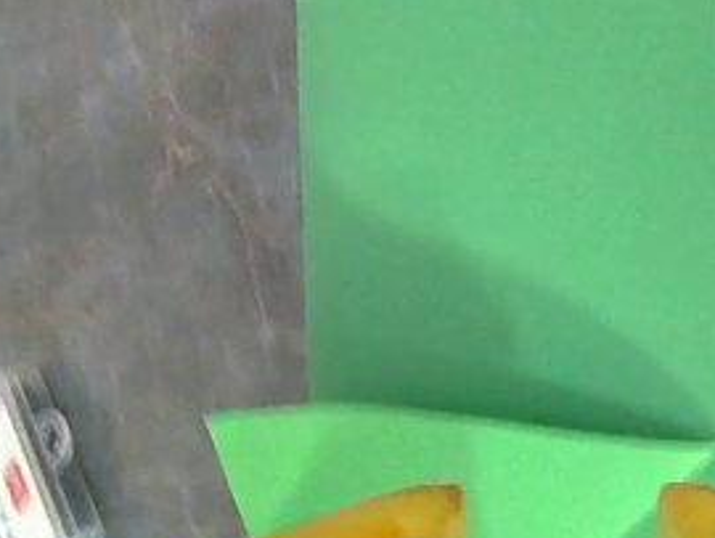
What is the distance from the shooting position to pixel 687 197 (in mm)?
148

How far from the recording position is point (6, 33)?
0.324 m

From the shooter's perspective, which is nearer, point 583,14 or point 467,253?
point 583,14

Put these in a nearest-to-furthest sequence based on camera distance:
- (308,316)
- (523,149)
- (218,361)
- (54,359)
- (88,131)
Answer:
1. (523,149)
2. (308,316)
3. (218,361)
4. (88,131)
5. (54,359)

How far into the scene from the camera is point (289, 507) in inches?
8.40

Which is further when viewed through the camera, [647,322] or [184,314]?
[184,314]

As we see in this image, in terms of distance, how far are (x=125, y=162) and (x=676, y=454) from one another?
172mm

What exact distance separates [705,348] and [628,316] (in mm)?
14

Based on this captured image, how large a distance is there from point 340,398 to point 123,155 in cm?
9.8

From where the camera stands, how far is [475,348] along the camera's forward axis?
187mm

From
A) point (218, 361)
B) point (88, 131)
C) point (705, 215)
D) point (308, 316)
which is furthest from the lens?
point (88, 131)

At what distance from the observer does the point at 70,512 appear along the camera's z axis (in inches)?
12.01

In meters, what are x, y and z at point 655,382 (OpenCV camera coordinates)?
(0.046, 0.018, 0.157)

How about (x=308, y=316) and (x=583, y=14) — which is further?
(x=308, y=316)

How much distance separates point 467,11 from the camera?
17.8 cm

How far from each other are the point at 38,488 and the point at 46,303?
0.051m

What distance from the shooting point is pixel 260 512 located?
21.9 centimetres

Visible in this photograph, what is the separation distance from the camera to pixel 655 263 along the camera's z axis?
0.154 metres

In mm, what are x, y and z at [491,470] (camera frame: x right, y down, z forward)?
(23, 34, 179)

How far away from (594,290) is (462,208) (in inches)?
1.26

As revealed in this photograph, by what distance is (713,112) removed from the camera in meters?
0.142

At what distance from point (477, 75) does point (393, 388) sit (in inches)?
2.52

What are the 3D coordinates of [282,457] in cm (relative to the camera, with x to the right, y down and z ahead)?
(-1.3, 3.6, 21.2)
